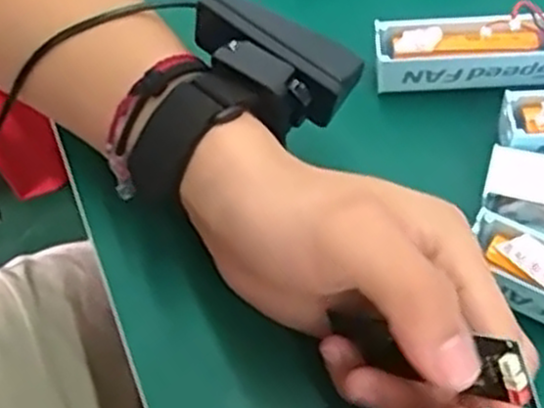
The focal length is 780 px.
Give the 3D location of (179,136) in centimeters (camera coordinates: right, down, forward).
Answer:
(-3.4, -2.6, 29.5)

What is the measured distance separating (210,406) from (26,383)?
22.9cm

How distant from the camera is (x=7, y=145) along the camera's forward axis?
1143 mm

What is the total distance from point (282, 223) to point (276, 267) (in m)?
0.02

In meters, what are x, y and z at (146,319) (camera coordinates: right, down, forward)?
(-0.051, 0.047, 0.334)

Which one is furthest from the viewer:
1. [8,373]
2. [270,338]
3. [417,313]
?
[8,373]

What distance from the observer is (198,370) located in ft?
1.06

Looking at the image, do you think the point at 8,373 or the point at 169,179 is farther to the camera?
the point at 8,373

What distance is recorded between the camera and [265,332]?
12.92 inches

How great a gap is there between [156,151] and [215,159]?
29 mm

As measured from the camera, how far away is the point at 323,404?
0.31m

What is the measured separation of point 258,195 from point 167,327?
3.78 inches

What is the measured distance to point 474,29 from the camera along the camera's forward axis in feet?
1.19

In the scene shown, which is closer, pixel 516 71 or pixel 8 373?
pixel 516 71

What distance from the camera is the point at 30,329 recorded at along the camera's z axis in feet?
1.71

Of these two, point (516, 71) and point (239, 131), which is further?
point (516, 71)

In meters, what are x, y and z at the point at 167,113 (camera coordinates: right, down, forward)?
(-0.039, -0.034, 0.295)

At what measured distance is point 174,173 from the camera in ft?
0.98

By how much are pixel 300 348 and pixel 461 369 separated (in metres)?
0.10

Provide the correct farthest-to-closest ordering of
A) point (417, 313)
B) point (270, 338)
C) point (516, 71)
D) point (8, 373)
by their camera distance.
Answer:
point (8, 373), point (516, 71), point (270, 338), point (417, 313)

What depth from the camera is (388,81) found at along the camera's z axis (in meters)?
0.38

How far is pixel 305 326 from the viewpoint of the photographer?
1.021 feet

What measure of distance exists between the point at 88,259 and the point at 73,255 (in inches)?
0.45
